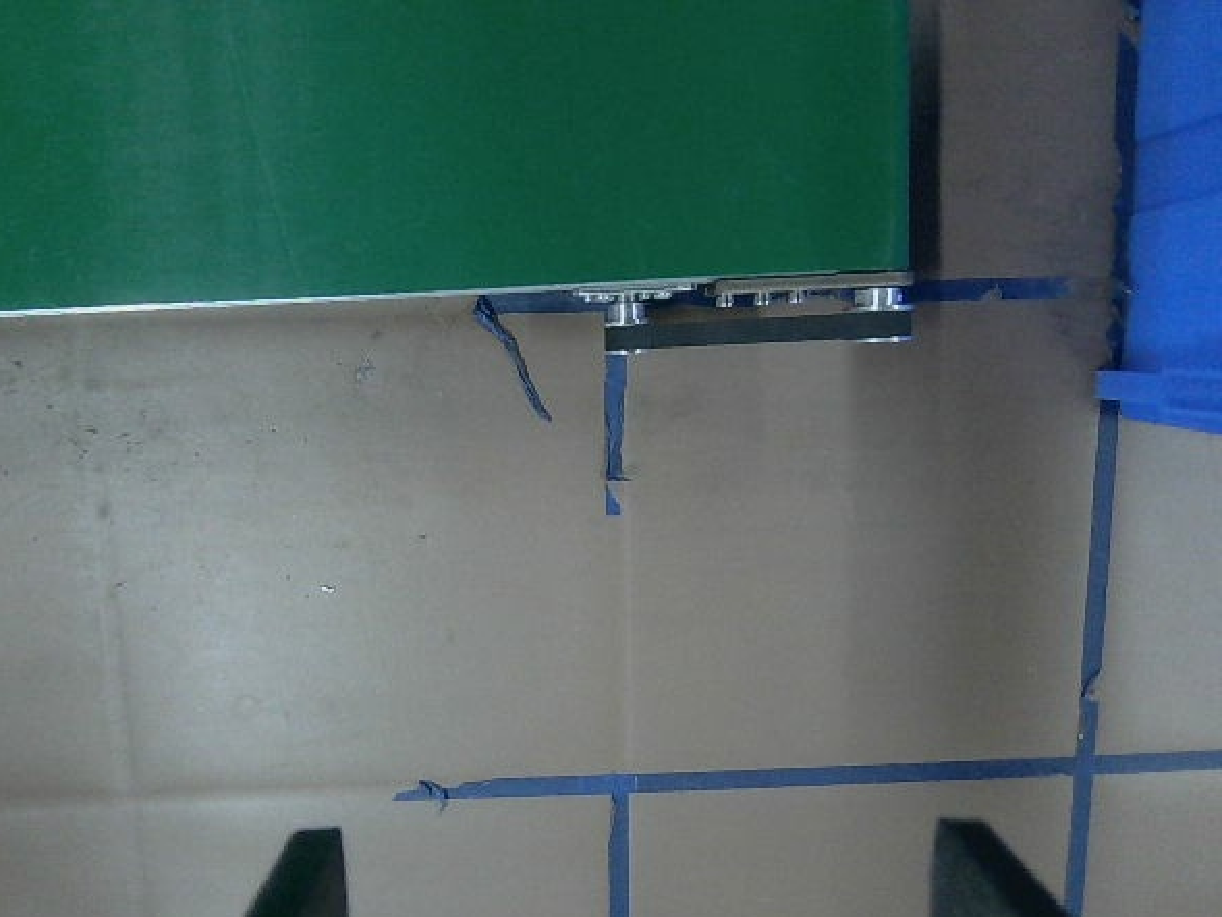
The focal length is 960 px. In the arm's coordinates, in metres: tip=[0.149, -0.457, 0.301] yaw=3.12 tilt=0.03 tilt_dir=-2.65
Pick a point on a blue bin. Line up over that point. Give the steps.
Blue bin: at (1169, 378)
Where the gripper would land: (571, 556)
Offset right in the image ≈ 0.253 m
Offset up in the image ≈ 0.079 m
Image right, in the arm's axes = (cos(yaw), sin(yaw)) = (cos(3.12), sin(3.12)) = (-1.000, 0.022)
Image up, in the arm's axes = (-sin(yaw), cos(yaw)) = (-0.022, -1.000)
Move = offset right · image right + offset up · image up = 0.253 · (-1.000, 0.022) + 0.079 · (-0.022, -1.000) = (-0.255, -0.073) m
Goal = tip + move = (0.149, -0.457) + (-0.255, -0.073) = (-0.106, -0.530) m
Distance to move = √((-0.255)² + (-0.073)²) = 0.265 m
Lined up already (within 0.02 m)? 0.265 ≥ 0.02, so no
